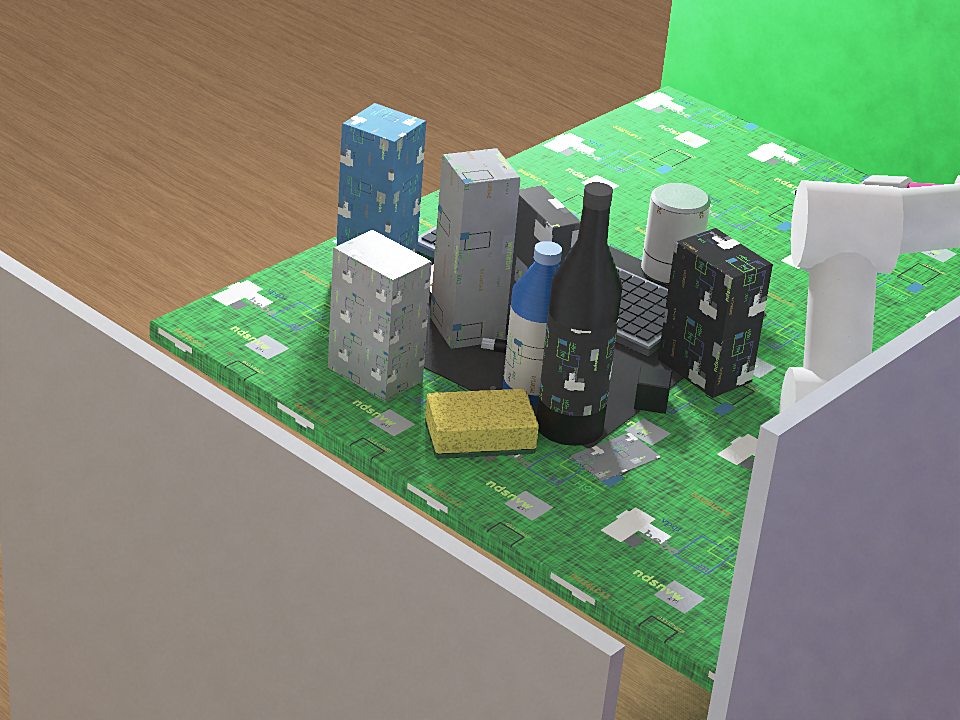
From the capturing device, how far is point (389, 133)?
249.4 cm

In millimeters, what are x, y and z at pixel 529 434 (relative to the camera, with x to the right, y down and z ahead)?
(54, 81, 2311)

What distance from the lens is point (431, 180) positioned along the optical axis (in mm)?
4387

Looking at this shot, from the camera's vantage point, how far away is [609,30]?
16.651 ft

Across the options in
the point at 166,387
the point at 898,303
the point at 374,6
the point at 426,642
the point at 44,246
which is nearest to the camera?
the point at 426,642

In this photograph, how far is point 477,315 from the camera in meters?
2.474

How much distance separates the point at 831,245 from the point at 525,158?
2.554 feet

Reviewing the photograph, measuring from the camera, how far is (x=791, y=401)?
2216 mm

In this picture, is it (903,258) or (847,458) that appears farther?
(903,258)

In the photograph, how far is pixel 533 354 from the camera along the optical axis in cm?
236.5

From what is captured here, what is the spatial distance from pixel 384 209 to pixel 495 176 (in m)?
0.196

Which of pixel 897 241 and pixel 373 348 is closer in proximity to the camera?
pixel 897 241

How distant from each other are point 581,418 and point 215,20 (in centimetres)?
285.6

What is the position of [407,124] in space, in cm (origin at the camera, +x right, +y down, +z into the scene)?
(-8.6, -27.8, 251.7)

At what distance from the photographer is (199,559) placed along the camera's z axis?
7.199 ft

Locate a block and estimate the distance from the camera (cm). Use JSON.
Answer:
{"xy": [653, 389], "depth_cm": 239.4}

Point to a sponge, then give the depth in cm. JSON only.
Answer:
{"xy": [481, 423], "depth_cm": 230.2}

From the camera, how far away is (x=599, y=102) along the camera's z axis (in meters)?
4.749

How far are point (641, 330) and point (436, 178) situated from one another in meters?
1.920
